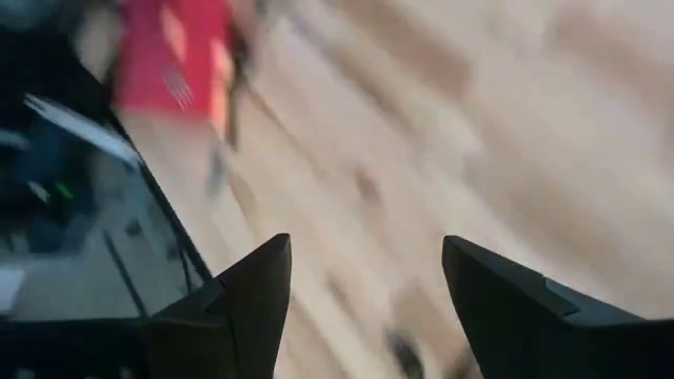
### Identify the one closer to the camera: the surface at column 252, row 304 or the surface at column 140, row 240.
The surface at column 252, row 304

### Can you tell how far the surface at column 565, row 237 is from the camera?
~266 mm

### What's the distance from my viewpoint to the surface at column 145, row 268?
~1895 mm

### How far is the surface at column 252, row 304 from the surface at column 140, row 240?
~2192 mm

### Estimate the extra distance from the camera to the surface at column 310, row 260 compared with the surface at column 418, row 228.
~62 mm

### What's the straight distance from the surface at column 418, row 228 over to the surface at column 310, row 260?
~133 mm

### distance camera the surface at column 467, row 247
~95 mm

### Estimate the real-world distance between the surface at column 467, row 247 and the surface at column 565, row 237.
~222 mm

